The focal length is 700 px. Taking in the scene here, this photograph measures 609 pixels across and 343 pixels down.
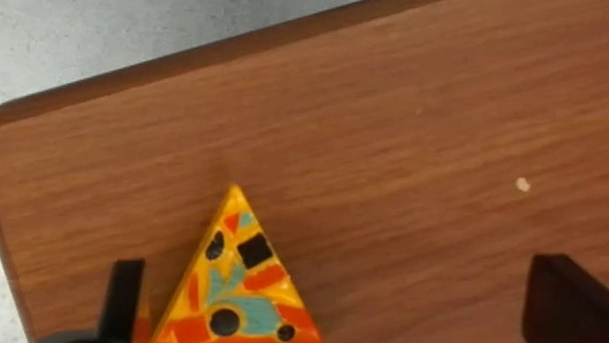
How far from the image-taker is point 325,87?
0.842 ft

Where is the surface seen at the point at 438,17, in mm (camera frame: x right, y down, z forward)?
(47, -54, 260)

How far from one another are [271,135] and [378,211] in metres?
0.049

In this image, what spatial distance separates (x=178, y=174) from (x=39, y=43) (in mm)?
798

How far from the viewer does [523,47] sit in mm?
267

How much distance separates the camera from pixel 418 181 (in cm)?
26.7

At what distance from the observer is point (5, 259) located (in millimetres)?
245

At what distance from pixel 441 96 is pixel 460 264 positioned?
64 millimetres

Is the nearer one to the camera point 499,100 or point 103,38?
point 499,100

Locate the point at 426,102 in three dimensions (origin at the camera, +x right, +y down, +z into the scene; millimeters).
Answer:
(44, -25, 264)

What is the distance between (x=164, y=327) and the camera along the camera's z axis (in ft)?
0.806

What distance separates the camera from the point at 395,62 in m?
0.260

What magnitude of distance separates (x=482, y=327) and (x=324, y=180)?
85mm

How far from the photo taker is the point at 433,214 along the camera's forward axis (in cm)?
27.0

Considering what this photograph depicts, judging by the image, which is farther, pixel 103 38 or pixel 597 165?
pixel 103 38

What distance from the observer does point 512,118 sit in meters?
0.270

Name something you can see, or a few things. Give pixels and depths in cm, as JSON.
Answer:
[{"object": "slice", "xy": [239, 309], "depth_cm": 24.8}]
